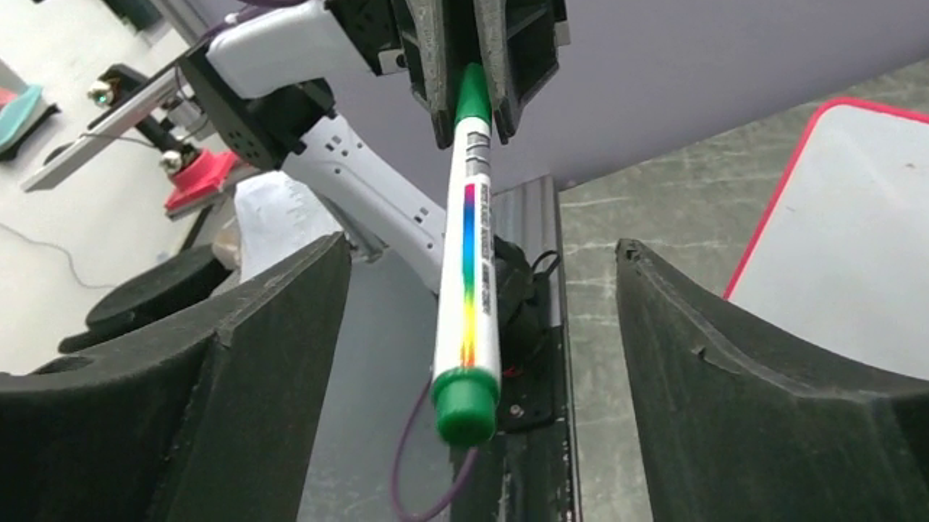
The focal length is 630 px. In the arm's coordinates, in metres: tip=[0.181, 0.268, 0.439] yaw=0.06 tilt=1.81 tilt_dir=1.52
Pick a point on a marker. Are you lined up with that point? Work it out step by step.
Marker: at (463, 362)
Where the gripper would land if lowered vertically: (479, 250)
Gap right in the image ≈ 0.009 m (measured parallel to the ground, though from here the point appears left of the landing spot)
Gap up in the image ≈ -0.050 m
Image right, in the arm's axes = (cos(yaw), sin(yaw)) = (cos(0.06), sin(0.06)) = (0.998, 0.060)
Image up, in the arm's axes = (-sin(yaw), cos(yaw)) = (-0.060, 0.998)
Move = gap right * image right + gap up * image up = 0.009 * (0.998, 0.060) + (-0.050) * (-0.060, 0.998) = (0.012, -0.049) m
New position = tip + move = (0.181, 0.268) + (0.012, -0.049) = (0.193, 0.219) m
Length of the move = sqrt(0.012^2 + (-0.049)^2) = 0.050 m
Lined up (within 0.02 m)? 0.050 >= 0.02, so no
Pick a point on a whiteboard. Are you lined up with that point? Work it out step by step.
Whiteboard: at (923, 262)
Where the gripper would land if lowered vertically: (479, 250)
Gap right in the image ≈ 0.186 m
Gap up in the image ≈ 0.203 m
Image right, in the arm's axes = (cos(yaw), sin(yaw)) = (cos(0.06), sin(0.06)) = (0.998, 0.060)
Image up, in the arm's axes = (-sin(yaw), cos(yaw)) = (-0.060, 0.998)
Move = gap right * image right + gap up * image up = 0.186 * (0.998, 0.060) + 0.203 * (-0.060, 0.998) = (0.173, 0.214) m
New position = tip + move = (0.181, 0.268) + (0.173, 0.214) = (0.354, 0.482) m
Length of the move = sqrt(0.173^2 + 0.214^2) = 0.275 m
Lined up (within 0.02 m)? 0.275 >= 0.02, so no
